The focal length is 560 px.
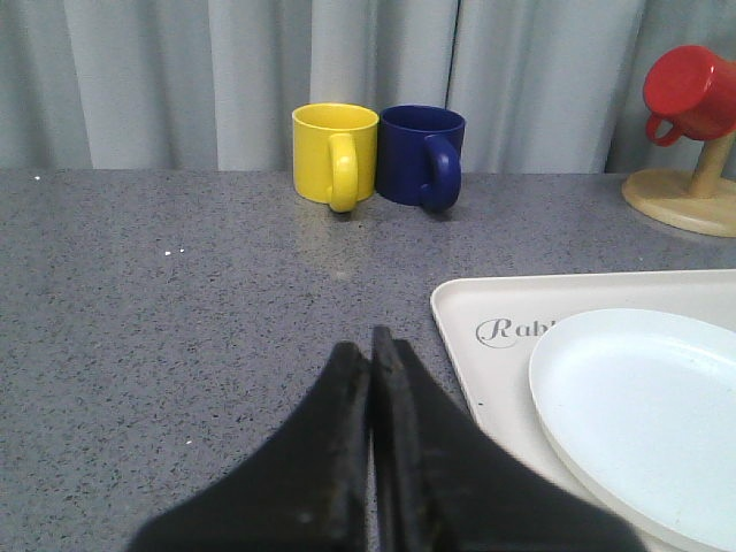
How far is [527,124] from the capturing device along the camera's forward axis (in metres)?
0.663

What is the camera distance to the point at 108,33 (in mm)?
562

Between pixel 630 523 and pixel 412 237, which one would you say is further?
pixel 412 237

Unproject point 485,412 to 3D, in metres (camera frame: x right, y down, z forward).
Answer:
(0.070, 0.097, 0.340)

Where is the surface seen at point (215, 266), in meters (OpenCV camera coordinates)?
(-0.127, 0.013, 0.466)

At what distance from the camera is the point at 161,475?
29.3 centimetres

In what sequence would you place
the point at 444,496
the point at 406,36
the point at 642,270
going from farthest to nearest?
the point at 406,36
the point at 642,270
the point at 444,496

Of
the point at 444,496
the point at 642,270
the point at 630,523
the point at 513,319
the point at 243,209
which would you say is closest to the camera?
the point at 444,496

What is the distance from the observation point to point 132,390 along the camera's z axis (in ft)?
1.125

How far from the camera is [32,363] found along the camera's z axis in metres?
0.359

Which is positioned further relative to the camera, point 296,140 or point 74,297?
point 296,140

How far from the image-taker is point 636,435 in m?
0.328

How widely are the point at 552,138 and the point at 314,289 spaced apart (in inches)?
14.82

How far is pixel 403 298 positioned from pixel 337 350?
326mm

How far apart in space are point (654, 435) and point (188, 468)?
0.858 ft

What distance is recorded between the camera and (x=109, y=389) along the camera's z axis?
0.343 metres

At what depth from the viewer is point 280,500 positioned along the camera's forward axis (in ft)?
0.206

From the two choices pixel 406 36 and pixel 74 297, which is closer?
pixel 74 297

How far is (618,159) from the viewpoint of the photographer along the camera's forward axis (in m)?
0.698

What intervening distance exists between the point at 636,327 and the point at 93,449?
35.1cm

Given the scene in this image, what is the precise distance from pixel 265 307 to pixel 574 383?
221mm

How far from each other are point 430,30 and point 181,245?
1.090 ft

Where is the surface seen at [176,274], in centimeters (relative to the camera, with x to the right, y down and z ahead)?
(-15.4, 1.9, 45.3)
